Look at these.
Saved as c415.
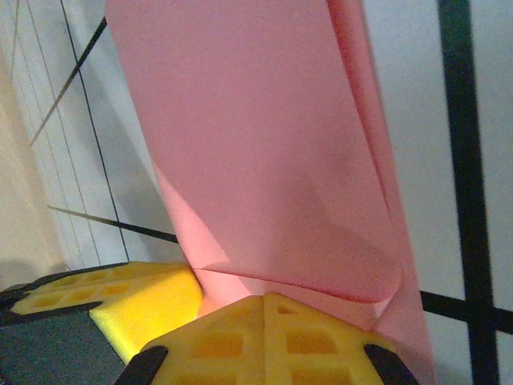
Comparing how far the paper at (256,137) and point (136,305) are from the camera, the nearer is the paper at (256,137).
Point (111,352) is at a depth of one hundred one millimetres.
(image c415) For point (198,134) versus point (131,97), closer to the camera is point (198,134).
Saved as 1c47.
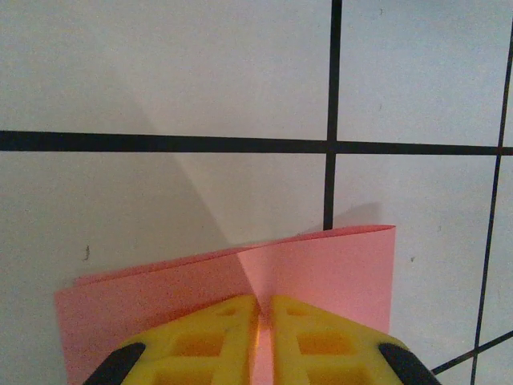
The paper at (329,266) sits one hundred two millimetres from the camera.
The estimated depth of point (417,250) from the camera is one hundred twenty-six millimetres.
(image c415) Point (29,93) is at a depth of three hundred seventy-two millimetres.
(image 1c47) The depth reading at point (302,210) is ninety-seven millimetres.
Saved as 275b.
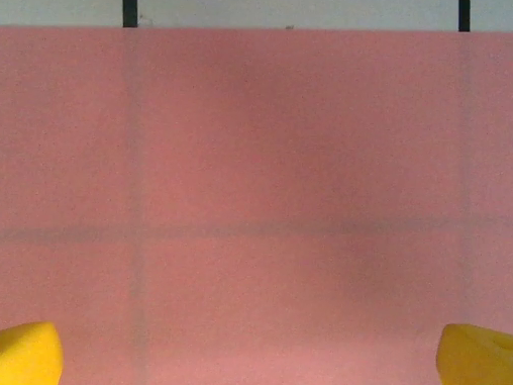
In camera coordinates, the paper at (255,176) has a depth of one hundred fourteen millimetres.
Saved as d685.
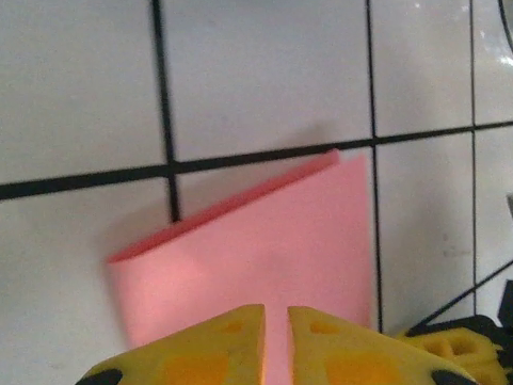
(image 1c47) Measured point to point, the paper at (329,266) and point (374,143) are forty-four millimetres apart.
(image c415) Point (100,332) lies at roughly ninety-nine millimetres from the camera.
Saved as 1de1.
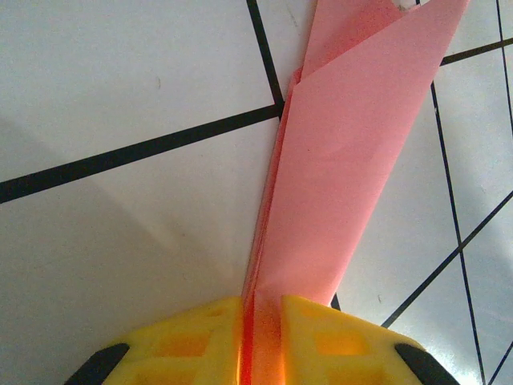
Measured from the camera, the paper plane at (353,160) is one hundred ten millimetres away.
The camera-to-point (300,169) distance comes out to one hundred millimetres.
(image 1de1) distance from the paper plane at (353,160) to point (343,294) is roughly fifty-one millimetres
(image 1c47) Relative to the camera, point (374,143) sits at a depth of one hundred eight millimetres.
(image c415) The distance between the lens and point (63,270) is five hundred eighty-nine millimetres.
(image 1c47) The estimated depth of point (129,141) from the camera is seventy-two millimetres.
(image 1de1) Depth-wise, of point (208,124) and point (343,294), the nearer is point (208,124).
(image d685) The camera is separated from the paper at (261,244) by one hundred forty-nine millimetres.
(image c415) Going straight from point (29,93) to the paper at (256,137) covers four hundred nine millimetres.
